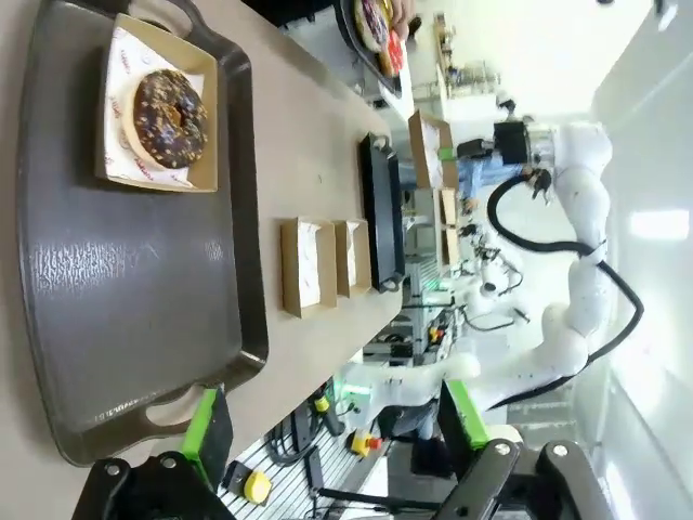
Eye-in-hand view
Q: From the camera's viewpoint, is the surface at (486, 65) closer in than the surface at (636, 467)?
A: No.
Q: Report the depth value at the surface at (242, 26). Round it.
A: Roughly 0.5 meters.
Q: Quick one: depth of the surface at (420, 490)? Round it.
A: Roughly 3.6 meters.
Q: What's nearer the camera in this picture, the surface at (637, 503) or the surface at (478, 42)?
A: The surface at (637, 503).
